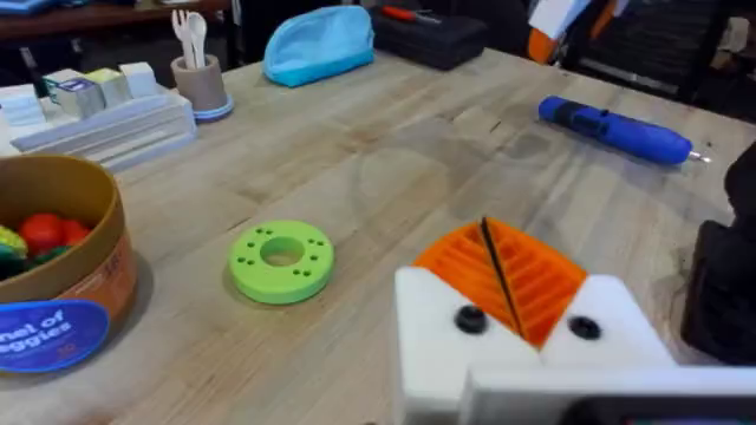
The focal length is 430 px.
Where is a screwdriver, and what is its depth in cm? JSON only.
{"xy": [639, 137], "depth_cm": 57.7}
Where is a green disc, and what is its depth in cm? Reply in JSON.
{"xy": [281, 252], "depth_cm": 39.1}
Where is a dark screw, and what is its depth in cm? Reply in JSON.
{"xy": [470, 322], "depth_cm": 11.0}
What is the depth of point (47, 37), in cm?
117.4
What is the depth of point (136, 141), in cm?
48.9
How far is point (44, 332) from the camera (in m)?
0.257
